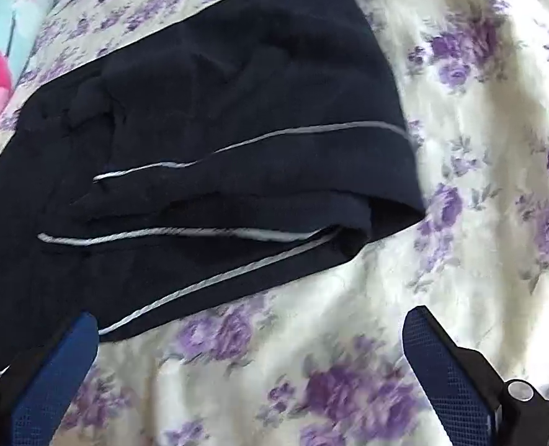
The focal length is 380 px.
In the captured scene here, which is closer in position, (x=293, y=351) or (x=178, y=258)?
(x=293, y=351)

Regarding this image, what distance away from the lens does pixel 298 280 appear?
156mm

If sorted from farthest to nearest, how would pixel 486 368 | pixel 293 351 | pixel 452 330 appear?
1. pixel 293 351
2. pixel 452 330
3. pixel 486 368

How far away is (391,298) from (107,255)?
0.148m

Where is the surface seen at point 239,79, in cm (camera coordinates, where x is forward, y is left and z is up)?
(19.6, 1.8, 7.8)

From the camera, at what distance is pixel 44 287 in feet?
0.698

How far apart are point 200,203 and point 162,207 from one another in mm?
23

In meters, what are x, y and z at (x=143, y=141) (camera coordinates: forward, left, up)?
(0.218, 0.079, 0.049)

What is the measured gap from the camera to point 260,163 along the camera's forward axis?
0.488 feet

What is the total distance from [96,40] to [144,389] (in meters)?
0.397

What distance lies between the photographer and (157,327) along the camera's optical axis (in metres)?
0.180

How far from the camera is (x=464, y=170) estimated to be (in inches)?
5.73

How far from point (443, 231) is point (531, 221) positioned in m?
0.038

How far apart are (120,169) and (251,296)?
4.60 inches

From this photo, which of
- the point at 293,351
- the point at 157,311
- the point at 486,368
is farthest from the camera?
the point at 157,311

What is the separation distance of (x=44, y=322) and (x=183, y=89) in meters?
0.170

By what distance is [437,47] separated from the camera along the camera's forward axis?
0.172 metres

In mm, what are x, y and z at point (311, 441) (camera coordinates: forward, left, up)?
(124, -15, -81)

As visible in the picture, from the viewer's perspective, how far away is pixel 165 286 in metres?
0.173

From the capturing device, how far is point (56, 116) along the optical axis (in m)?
0.274

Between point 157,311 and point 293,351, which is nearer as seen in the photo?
point 293,351

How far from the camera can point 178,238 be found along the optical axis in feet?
0.571

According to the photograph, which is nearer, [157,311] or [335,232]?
[335,232]
